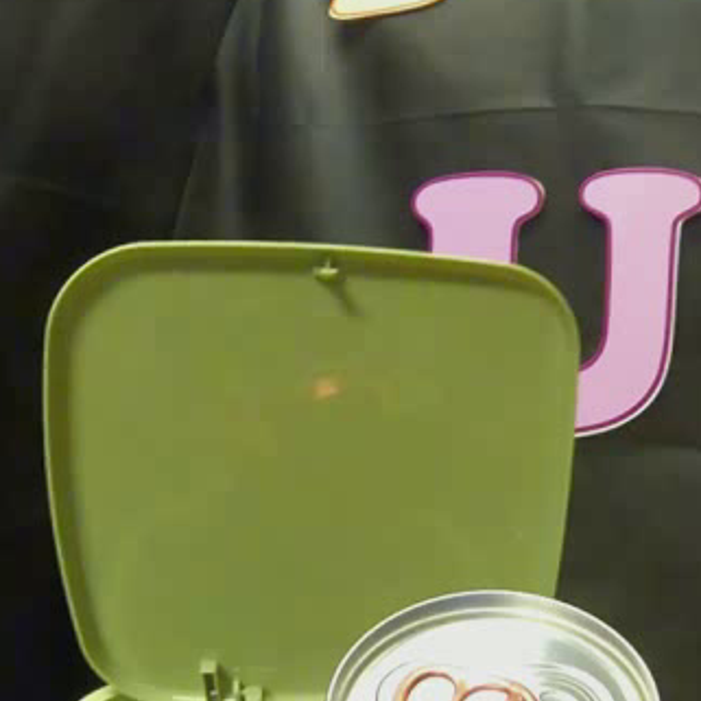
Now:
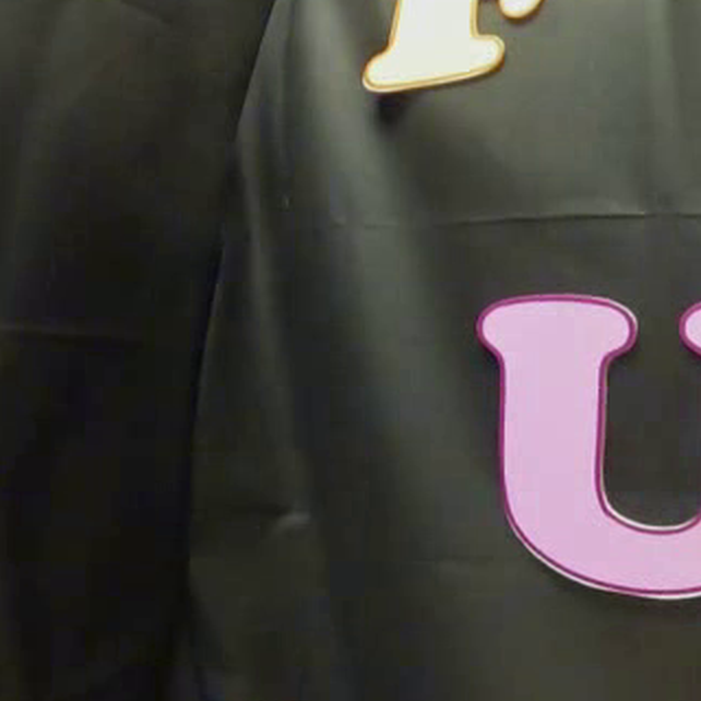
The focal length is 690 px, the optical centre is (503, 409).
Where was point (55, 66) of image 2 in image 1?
out of view
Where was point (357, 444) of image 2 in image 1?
hidden
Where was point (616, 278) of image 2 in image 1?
[529, 157]
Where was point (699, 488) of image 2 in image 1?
[596, 331]
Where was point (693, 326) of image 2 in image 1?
[590, 192]
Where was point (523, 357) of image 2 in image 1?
[448, 224]
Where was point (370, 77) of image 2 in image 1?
[335, 7]
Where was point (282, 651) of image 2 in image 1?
hidden
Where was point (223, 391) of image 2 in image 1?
hidden
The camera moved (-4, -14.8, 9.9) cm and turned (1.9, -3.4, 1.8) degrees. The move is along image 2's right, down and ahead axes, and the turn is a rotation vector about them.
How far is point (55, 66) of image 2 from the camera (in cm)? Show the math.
Same point in image 1: out of view, so can't triangulate
Depth by eye ≈ 48.5 cm
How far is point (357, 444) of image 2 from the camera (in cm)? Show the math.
Same point in image 1: hidden, so can't triangulate
Depth by eye ≈ 68.5 cm
